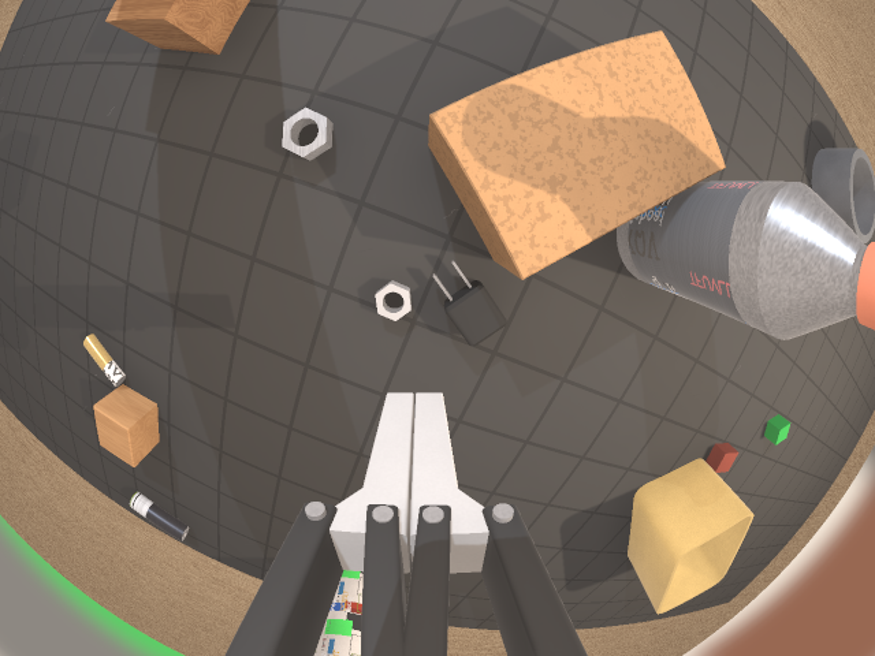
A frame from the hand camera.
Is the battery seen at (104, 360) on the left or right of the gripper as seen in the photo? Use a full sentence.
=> The battery seen at (104, 360) lies to the gripper's left.
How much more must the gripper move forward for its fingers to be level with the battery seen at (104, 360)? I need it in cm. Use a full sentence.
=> In the gripper's forward direction, the gap from the tips to the battery seen at (104, 360) measures 8.4 cm.
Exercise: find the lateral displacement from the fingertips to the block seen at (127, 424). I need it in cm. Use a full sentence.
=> The sideways correction needed to align the end effector with the block seen at (127, 424) is 22.6 cm to the left.
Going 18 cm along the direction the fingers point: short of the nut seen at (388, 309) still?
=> Nope.
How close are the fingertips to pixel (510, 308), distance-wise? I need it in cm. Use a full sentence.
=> Pixel (510, 308) sits 11.3 cm from the gripper's fingertips.
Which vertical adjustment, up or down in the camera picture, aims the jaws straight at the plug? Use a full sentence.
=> In the gripper's camera frame, the direction toward the plug is up.
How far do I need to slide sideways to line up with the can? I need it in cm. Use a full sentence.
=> Laterally, the can lies away from the gripper tips by 6.7 cm to the left.
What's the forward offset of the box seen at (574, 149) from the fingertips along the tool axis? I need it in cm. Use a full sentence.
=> The forward distance from the fingertips along the gripper's pointing direction to the box seen at (574, 149) is 3.8 cm.
